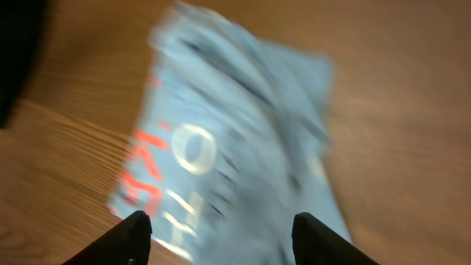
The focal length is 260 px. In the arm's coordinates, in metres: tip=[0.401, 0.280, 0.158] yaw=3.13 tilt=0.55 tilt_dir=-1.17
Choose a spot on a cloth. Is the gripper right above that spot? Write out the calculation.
Cloth: at (224, 175)
Going straight down, the gripper lands at: (257, 181)
Gap right in the picture ~ -0.027 m
Gap up in the picture ~ 0.005 m
Picture right, in the arm's axes = (cos(yaw), sin(yaw)) = (cos(3.13), sin(3.13)) = (-1.000, 0.012)
Picture up, in the arm's axes = (-sin(yaw), cos(yaw)) = (-0.012, -1.000)
Move = gap right * picture right + gap up * picture up = -0.027 * (-1.000, 0.012) + 0.005 * (-0.012, -1.000) = (0.027, -0.005) m
Target = tip + move = (0.401, 0.280) + (0.027, -0.005) = (0.428, 0.275) m
Length of the move = sqrt(0.027**2 + (-0.005)**2) = 0.027 m
Lined up (within 0.02 m)? 0.027 >= 0.02, so no
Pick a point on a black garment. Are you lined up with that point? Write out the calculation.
Black garment: at (5, 8)
Going straight down, the gripper lands at: (257, 181)
Gap right in the picture ~ -0.333 m
Gap up in the picture ~ 0.208 m
Picture right, in the arm's axes = (cos(yaw), sin(yaw)) = (cos(3.13), sin(3.13)) = (-1.000, 0.012)
Picture up, in the arm's axes = (-sin(yaw), cos(yaw)) = (-0.012, -1.000)
Move = gap right * picture right + gap up * picture up = -0.333 * (-1.000, 0.012) + 0.208 * (-0.012, -1.000) = (0.331, -0.212) m
Target = tip + move = (0.401, 0.280) + (0.331, -0.212) = (0.732, 0.068) m
Length of the move = sqrt(0.331**2 + (-0.212)**2) = 0.393 m
Lined up (within 0.02 m)? 0.393 >= 0.02, so no
